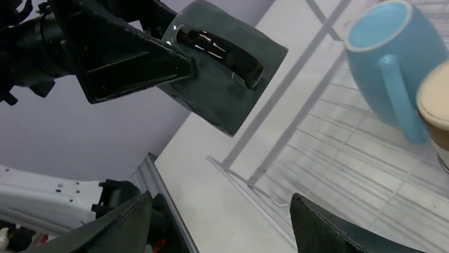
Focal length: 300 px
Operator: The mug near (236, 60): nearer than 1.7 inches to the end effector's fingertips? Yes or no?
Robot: no
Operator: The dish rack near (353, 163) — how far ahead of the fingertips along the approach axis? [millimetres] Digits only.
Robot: 155
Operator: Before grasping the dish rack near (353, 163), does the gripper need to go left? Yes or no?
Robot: no
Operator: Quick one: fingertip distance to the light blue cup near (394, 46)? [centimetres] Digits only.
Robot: 20
